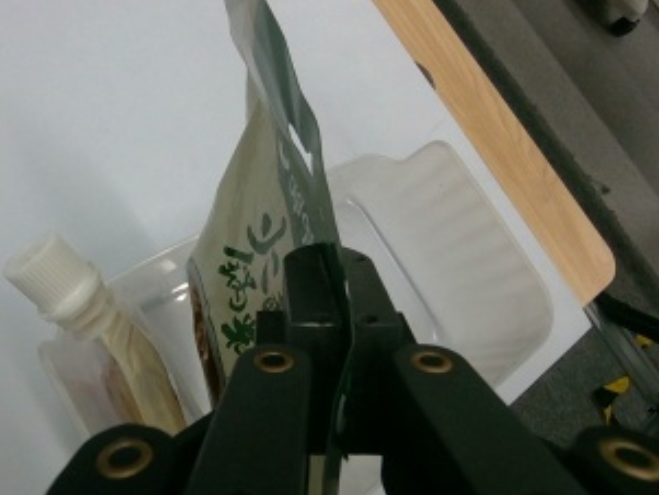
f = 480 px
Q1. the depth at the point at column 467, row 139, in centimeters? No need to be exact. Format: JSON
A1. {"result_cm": 41}

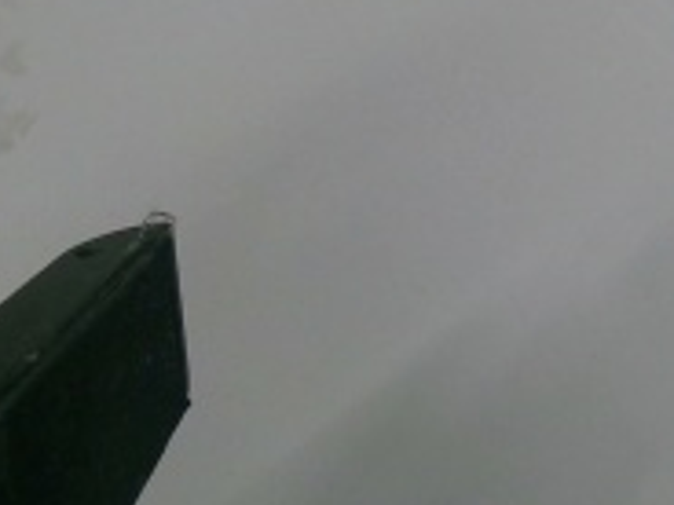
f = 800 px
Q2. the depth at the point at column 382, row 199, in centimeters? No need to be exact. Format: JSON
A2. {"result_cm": 16}

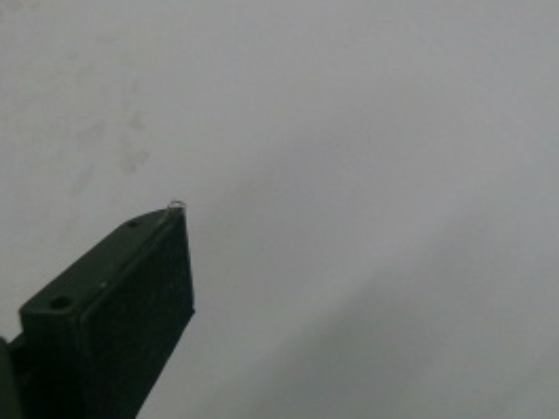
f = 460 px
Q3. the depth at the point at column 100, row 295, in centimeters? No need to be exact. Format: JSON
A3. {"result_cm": 7}

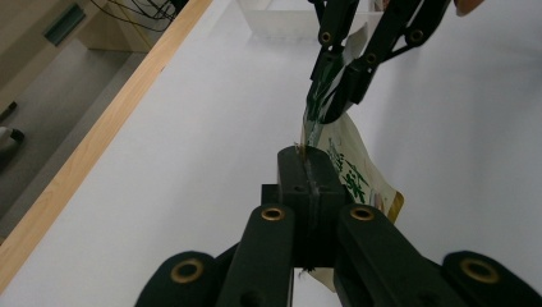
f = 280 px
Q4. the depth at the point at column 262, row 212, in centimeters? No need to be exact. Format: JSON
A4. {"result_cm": 7}

